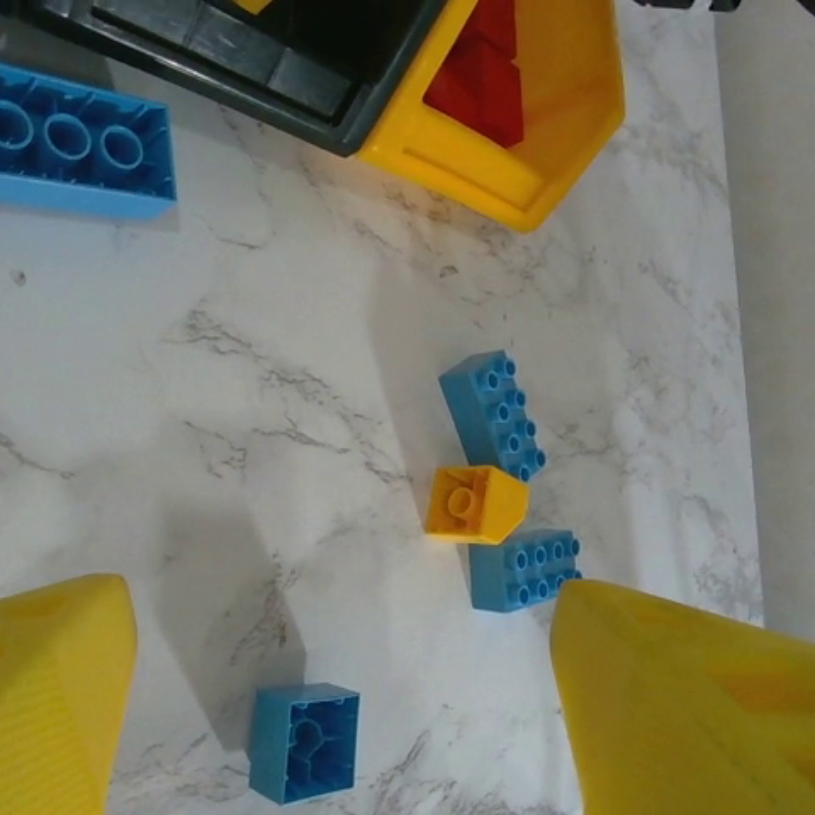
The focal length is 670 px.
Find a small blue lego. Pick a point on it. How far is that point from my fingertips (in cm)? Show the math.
Where the fingertips would meet: pixel (344, 611), depth ≈ 9.5 cm
Small blue lego: pixel (304, 741), depth ≈ 22.9 cm
Ahead = object depth − fingertip depth = 22.9 − 9.5 = 13.4 cm
Right of the fingertips ≈ -1.2 cm
Down from the fingertips ≈ 8.7 cm
Total distance = √(ahead² + right² + down²) = √(13.4² + (-1.2)² + 8.7²) = 16.0 cm
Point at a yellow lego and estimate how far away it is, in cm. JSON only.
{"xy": [474, 505], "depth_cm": 28.9}
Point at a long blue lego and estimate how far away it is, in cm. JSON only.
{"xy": [51, 136], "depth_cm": 18.8}
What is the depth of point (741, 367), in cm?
59.3
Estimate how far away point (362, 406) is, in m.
0.281
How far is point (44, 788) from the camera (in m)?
0.070
